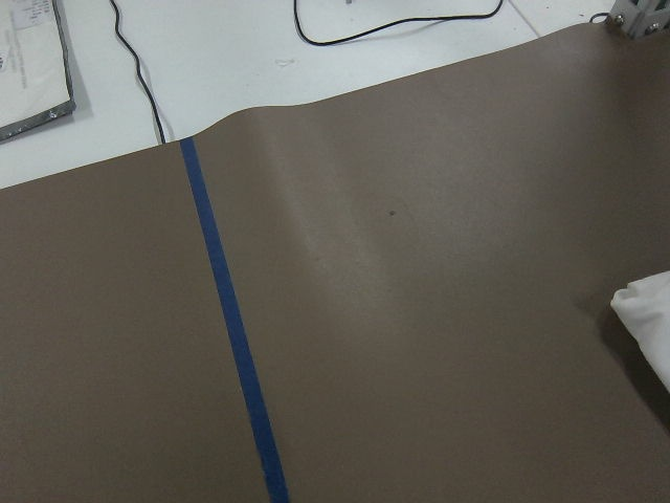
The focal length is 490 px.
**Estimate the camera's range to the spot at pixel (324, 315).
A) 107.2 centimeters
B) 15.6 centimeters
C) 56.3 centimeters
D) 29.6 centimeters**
D)

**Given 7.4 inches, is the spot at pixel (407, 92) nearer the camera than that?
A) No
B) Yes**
A)

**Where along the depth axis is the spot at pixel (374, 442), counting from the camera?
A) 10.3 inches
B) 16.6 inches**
A)

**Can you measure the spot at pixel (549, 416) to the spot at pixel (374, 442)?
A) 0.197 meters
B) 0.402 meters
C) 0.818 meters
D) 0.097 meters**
D)

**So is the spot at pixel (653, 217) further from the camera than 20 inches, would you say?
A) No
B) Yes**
A)

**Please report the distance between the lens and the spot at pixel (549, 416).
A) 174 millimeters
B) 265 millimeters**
B)

